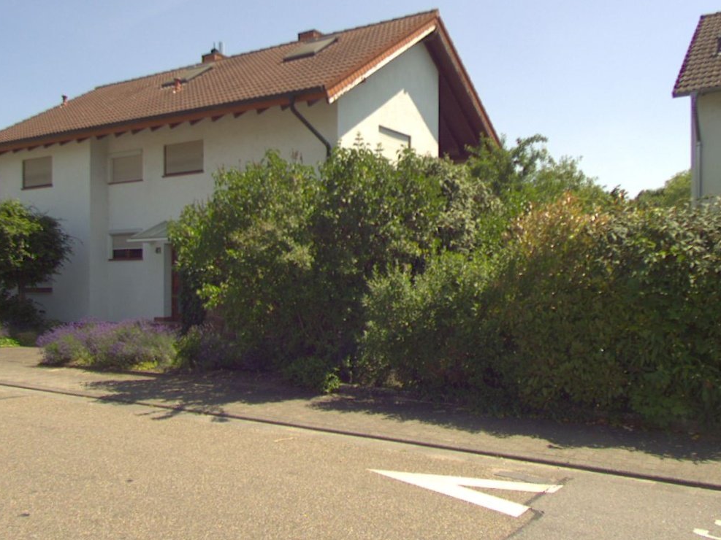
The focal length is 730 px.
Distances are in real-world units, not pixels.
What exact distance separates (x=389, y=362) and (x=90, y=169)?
14352 mm

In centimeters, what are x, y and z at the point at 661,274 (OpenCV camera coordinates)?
(301, 5, 741)

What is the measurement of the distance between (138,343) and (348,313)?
13.7 ft

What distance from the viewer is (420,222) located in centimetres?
1057

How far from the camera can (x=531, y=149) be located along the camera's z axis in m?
17.8

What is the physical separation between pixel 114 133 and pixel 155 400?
35.6ft

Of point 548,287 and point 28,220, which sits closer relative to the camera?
point 548,287

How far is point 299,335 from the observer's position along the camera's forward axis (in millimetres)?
12370

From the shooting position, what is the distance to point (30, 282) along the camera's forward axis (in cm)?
1839

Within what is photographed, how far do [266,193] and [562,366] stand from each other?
5.00m

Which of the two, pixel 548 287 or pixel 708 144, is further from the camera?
pixel 708 144

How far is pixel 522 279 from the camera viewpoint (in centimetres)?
824

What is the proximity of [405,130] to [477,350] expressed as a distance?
11850 mm

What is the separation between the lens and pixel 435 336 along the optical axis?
865 cm

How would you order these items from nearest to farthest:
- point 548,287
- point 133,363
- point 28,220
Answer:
point 548,287, point 133,363, point 28,220

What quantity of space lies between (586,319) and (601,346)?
304 mm

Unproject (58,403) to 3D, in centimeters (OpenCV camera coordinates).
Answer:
(-409, 176, 972)

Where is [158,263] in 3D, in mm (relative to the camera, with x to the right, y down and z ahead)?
(-5446, -171, 19459)

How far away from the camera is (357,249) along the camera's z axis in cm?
1031

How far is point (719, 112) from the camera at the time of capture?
658 inches

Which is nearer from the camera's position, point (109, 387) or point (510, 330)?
point (510, 330)

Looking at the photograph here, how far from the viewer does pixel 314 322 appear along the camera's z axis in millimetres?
10010

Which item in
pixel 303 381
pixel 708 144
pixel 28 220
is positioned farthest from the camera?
pixel 28 220
